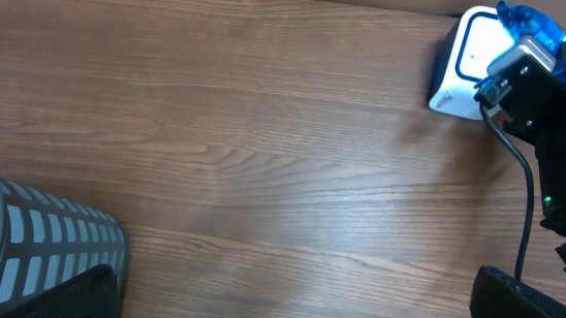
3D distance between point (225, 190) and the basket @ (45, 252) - 23.4 centimeters
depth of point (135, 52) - 51.1 centimeters
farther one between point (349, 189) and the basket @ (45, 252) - point (349, 189)
